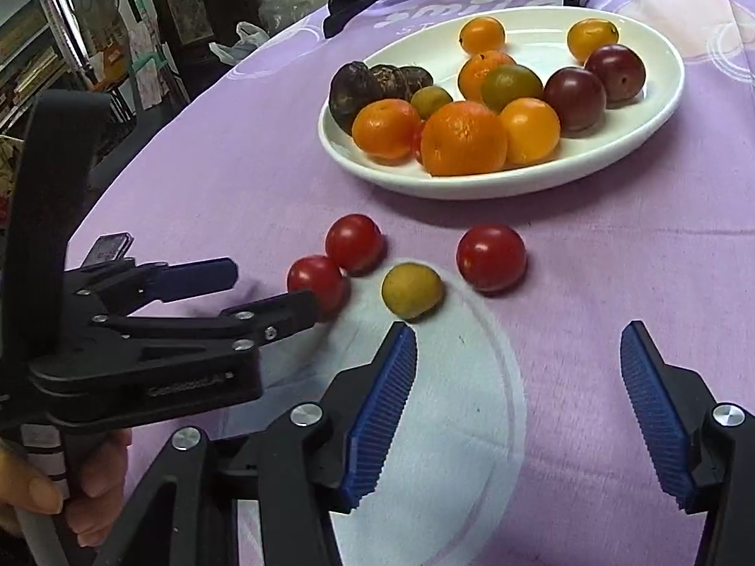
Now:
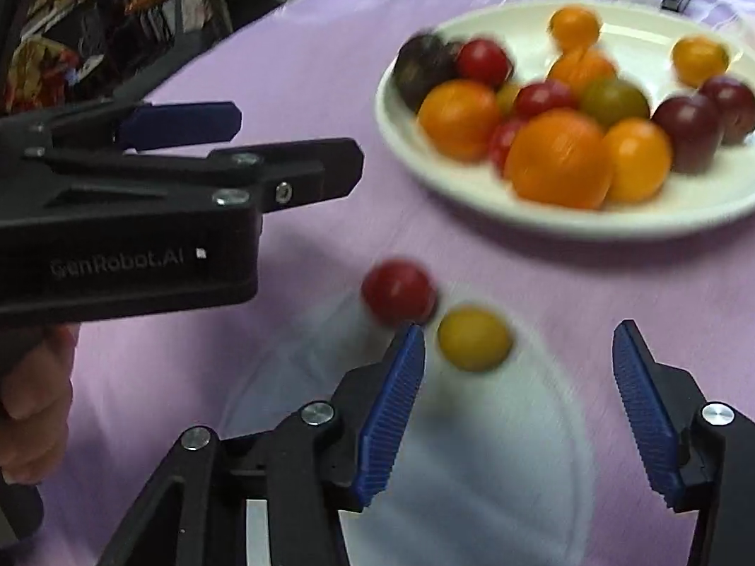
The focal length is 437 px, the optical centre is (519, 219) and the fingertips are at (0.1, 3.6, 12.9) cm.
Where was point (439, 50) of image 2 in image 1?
[364, 75]
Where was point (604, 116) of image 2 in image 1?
[501, 100]
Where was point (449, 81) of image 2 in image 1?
[375, 100]
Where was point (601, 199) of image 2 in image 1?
[502, 163]
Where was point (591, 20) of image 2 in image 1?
[496, 26]
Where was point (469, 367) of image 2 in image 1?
[409, 312]
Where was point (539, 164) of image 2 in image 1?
[444, 146]
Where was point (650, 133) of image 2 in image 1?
[537, 104]
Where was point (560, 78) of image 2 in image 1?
[468, 77]
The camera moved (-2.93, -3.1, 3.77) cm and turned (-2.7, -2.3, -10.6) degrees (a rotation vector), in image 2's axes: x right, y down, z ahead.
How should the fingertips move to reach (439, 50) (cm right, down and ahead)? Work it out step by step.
Same point in image 1: (364, 75)
Lens distortion: too large to triangulate
Depth by eye ≈ 22.8 cm
Right of the camera ≈ -4.5 cm
Down from the camera ≈ -9.5 cm
Offset = (right, down, depth) - fingertips = (-4.5, -9.5, 22.8) - (0.1, 3.6, 12.9) = (-4.6, -13.1, 9.9) cm
Between the fingers? no
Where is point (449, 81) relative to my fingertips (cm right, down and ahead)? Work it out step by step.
Same point in image 1: (375, 100)
Lens distortion: too large to triangulate
Depth by eye ≈ 23.3 cm
Right of the camera ≈ -3.9 cm
Down from the camera ≈ -7.7 cm
Offset = (right, down, depth) - fingertips = (-3.9, -7.7, 23.3) - (0.1, 3.6, 12.9) = (-4.0, -11.3, 10.4) cm
Between the fingers? no
